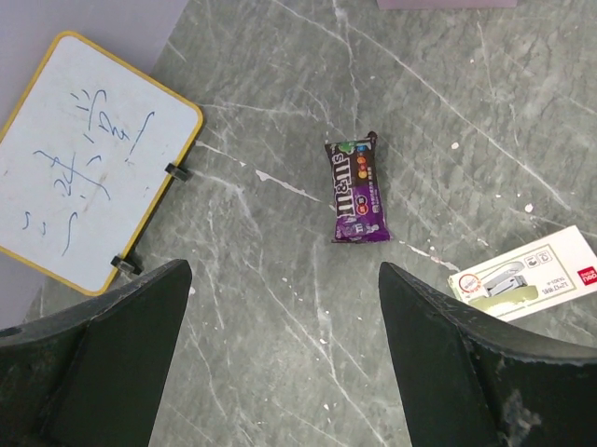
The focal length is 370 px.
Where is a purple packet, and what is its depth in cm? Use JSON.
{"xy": [359, 209], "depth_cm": 39.0}
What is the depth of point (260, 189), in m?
0.467
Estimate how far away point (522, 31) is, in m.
0.379
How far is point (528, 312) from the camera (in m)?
0.302
